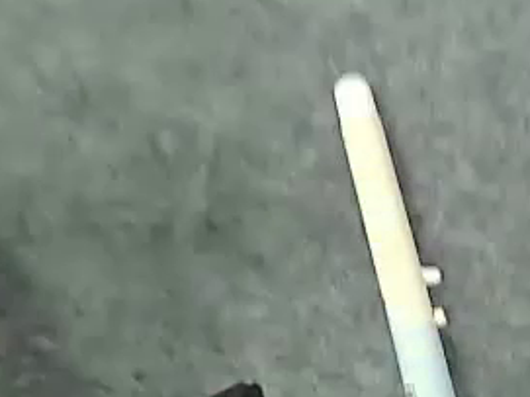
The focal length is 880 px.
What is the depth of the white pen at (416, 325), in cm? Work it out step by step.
True size ≈ 1.6 cm
Edges: (390, 332), (445, 318)
Size in the image = sqrt((445 - 390)^2 + (332 - 318)^2) = 57 px
Distance from the camera = focal length * true size / size in the image = 880 * 1.6 / 57 = 24.7 cm
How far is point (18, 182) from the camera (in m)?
0.264
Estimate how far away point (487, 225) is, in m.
0.253
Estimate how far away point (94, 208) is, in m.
0.260
